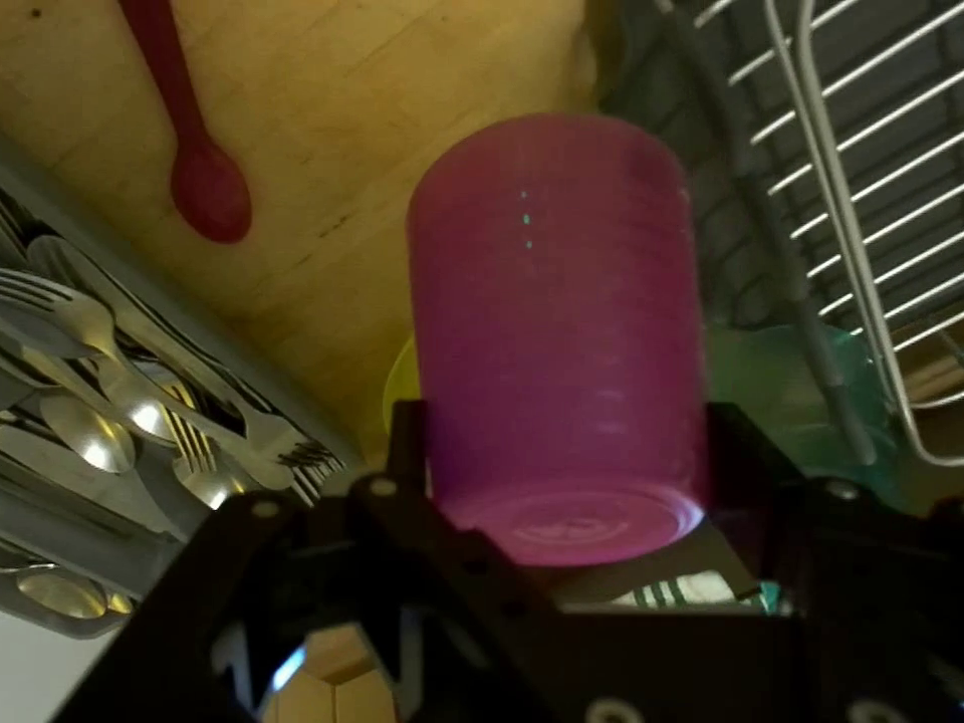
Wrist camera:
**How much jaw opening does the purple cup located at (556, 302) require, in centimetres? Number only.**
6.1

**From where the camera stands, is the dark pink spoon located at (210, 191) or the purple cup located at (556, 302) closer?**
purple cup

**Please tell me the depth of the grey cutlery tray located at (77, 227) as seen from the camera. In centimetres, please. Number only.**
29.1

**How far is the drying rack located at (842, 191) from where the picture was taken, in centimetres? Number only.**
23.4

